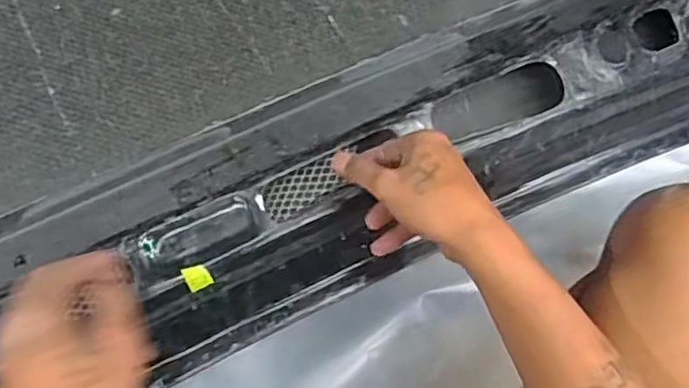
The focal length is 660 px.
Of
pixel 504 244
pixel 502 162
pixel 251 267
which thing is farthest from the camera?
pixel 502 162

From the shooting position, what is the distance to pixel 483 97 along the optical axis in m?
0.63

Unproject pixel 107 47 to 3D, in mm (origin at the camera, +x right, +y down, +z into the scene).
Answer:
(-228, -140, 633)

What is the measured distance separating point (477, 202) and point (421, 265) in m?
0.16

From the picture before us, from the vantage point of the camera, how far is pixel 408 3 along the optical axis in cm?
65.6

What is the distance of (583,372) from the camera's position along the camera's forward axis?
0.37 m

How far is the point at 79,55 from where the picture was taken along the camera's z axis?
0.63 meters

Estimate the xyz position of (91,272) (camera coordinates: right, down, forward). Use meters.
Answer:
(-0.161, 0.050, 0.419)

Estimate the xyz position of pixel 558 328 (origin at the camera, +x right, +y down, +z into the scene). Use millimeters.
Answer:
(125, 79, 383)

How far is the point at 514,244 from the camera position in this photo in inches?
15.92

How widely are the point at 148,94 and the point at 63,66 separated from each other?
0.288 ft

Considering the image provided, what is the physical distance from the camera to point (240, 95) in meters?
0.62

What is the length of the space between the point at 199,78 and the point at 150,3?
0.10m

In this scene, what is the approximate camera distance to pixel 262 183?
532mm

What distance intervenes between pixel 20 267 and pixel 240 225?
16.9cm

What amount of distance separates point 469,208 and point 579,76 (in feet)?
0.79

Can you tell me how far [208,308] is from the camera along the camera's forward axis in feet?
1.76

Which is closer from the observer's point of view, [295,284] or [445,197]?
[445,197]

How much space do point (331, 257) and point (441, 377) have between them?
0.14 meters

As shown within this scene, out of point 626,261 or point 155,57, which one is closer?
point 626,261

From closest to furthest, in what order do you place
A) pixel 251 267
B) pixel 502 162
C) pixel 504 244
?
pixel 504 244, pixel 251 267, pixel 502 162

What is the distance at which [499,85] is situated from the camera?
625 mm
